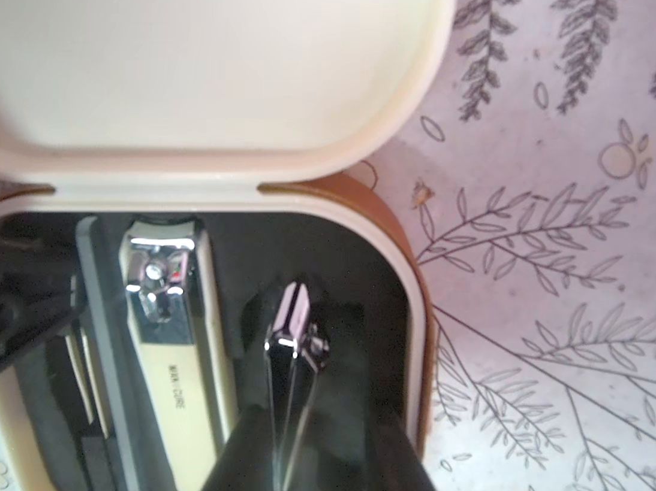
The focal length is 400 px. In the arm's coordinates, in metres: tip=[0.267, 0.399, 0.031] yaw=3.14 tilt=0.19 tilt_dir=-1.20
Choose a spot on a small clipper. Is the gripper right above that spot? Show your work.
Small clipper: pixel (289, 346)
Where the gripper would land: (319, 411)
Error right in the picture ≈ -0.006 m
Error up in the picture ≈ 0.023 m
Picture right, in the arm's axes = (cos(yaw), sin(yaw)) = (cos(3.14), sin(3.14)) = (-1.000, 0.002)
Picture up, in the arm's axes = (-sin(yaw), cos(yaw)) = (-0.002, -1.000)
Move = error right * picture right + error up * picture up = -0.006 * (-1.000, 0.002) + 0.023 * (-0.002, -1.000) = (0.006, -0.023) m
New position = tip + move = (0.267, 0.399) + (0.006, -0.023) = (0.273, 0.376) m
Length of the move = sqrt(0.006^2 + (-0.023)^2) = 0.024 m
Lined up (within 0.02 m)? 0.024 >= 0.02, so no
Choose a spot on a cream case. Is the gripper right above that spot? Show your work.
Cream case: pixel (133, 5)
Where the gripper would land: (319, 411)
Error right in the picture ≈ -0.032 m
Error up in the picture ≈ 0.086 m
Picture right, in the arm's axes = (cos(yaw), sin(yaw)) = (cos(3.14), sin(3.14)) = (-1.000, 0.002)
Picture up, in the arm's axes = (-sin(yaw), cos(yaw)) = (-0.002, -1.000)
Move = error right * picture right + error up * picture up = -0.032 * (-1.000, 0.002) + 0.086 * (-0.002, -1.000) = (0.032, -0.086) m
New position = tip + move = (0.267, 0.399) + (0.032, -0.086) = (0.299, 0.313) m
Length of the move = sqrt(0.032^2 + (-0.086)^2) = 0.092 m
Lined up (within 0.02 m)? 0.092 >= 0.02, so no
